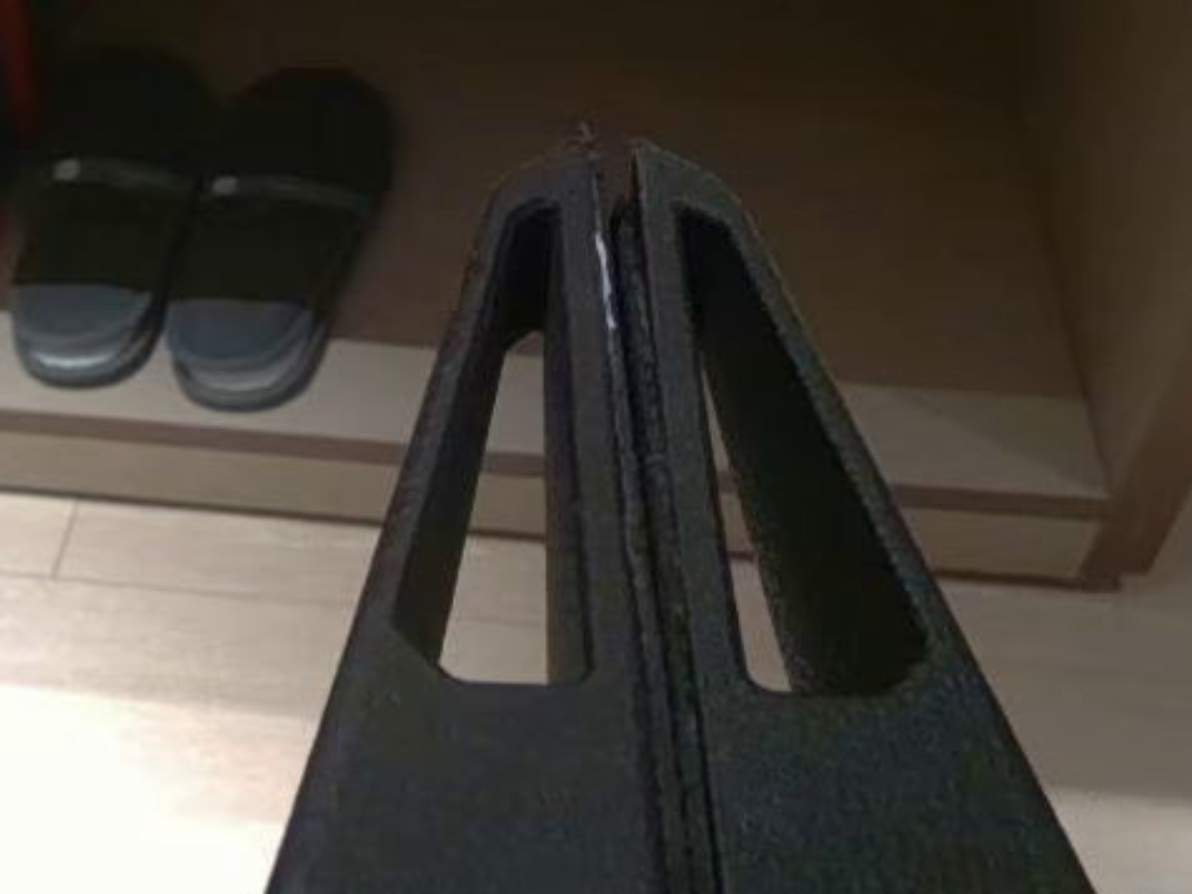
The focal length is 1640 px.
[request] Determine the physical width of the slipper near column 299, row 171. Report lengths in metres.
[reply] 0.095
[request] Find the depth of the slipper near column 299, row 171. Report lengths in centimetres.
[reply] 98.8
